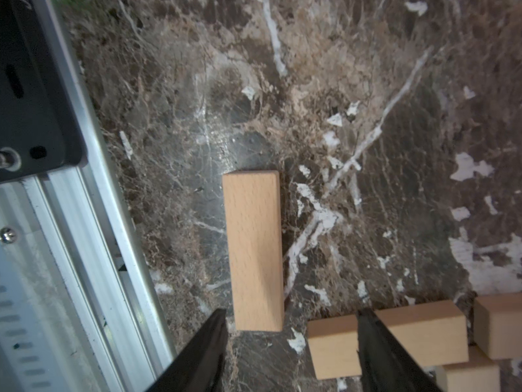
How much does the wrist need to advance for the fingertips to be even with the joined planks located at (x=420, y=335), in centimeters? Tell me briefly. 1.8cm or so.
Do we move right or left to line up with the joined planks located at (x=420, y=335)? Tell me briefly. I'd say right.
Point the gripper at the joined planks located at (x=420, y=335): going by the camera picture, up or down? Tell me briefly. Down from the camera's view.
